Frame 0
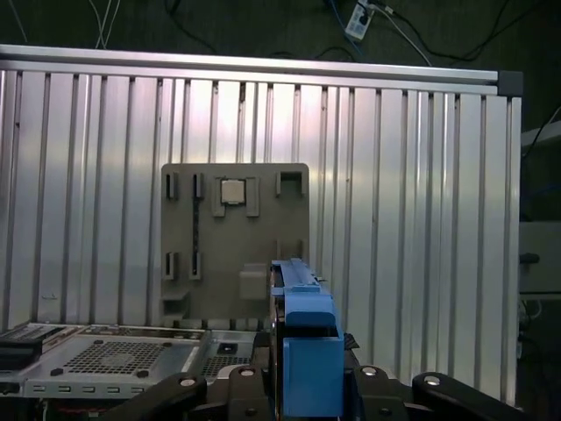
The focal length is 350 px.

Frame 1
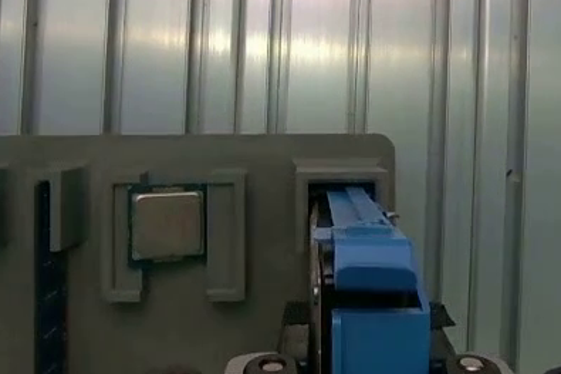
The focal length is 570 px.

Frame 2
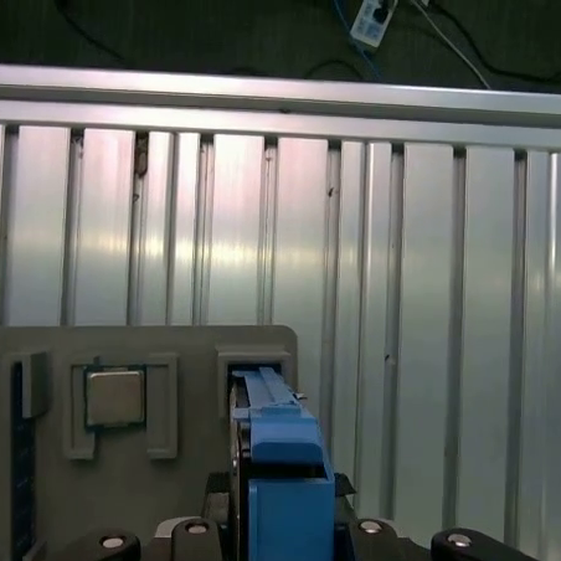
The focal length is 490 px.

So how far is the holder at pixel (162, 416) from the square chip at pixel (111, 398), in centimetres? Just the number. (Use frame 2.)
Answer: 3.2
